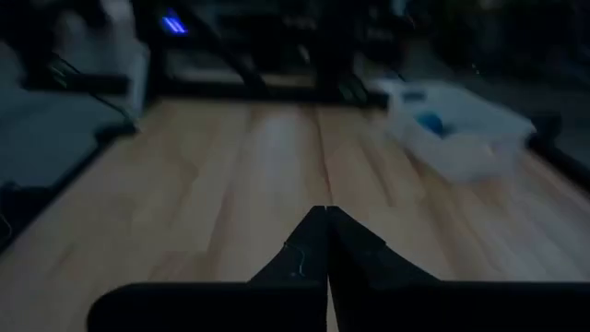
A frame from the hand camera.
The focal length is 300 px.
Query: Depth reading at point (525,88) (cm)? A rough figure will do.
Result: 368
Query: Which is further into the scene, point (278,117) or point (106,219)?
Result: point (278,117)
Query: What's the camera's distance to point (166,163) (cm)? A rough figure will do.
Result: 43
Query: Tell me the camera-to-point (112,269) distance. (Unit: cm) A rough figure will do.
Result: 28
